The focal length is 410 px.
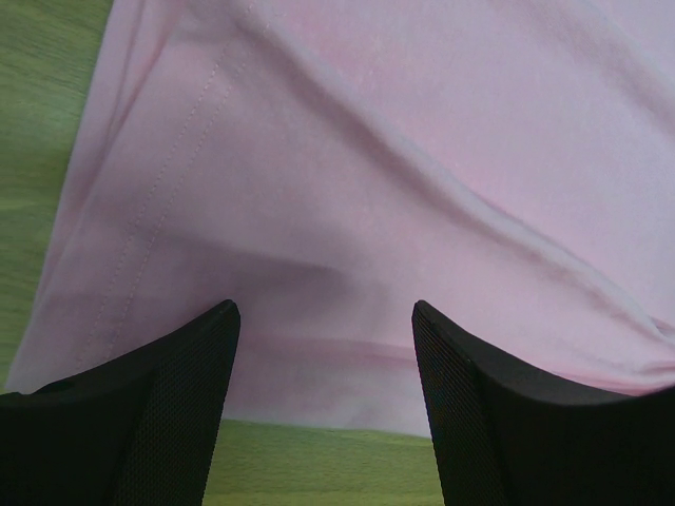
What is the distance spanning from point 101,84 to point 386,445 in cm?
18.6

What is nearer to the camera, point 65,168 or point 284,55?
point 65,168

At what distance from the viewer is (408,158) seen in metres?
0.172

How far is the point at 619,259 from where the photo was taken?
0.803ft

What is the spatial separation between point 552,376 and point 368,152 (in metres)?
0.111

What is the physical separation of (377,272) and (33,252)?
121 mm

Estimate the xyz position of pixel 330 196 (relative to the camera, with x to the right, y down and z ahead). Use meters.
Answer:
(-0.004, -0.024, 0.162)

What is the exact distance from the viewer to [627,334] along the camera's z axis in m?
0.262

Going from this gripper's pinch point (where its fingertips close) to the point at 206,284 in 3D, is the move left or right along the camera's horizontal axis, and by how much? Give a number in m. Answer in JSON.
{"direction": "left", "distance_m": 0.042}

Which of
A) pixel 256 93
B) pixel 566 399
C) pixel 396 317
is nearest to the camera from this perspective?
pixel 566 399

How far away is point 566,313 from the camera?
234 millimetres

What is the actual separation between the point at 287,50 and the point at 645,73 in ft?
0.668

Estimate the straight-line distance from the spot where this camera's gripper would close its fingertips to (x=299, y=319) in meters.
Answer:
0.020

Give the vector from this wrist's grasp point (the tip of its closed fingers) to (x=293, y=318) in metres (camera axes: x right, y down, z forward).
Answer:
(-0.012, 0.005, 0.016)

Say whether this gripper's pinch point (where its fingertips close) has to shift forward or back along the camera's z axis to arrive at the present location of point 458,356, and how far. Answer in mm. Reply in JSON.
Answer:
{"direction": "back", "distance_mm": 57}

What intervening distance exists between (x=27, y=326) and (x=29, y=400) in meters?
0.084

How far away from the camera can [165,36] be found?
5.06 inches

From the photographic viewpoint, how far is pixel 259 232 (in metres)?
0.153

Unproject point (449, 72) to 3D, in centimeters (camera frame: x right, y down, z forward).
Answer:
(4.6, -7.8, 17.3)

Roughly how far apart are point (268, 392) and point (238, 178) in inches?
3.35

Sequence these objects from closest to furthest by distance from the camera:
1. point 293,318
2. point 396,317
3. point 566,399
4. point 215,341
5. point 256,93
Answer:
1. point 566,399
2. point 215,341
3. point 256,93
4. point 293,318
5. point 396,317

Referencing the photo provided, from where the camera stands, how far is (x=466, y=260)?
0.643 feet

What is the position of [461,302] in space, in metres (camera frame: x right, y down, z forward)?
(0.058, 0.021, 0.199)

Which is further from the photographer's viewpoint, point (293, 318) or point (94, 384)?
point (293, 318)

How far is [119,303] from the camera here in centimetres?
13.8

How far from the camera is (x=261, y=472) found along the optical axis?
0.563ft

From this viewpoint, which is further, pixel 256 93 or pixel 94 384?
pixel 256 93
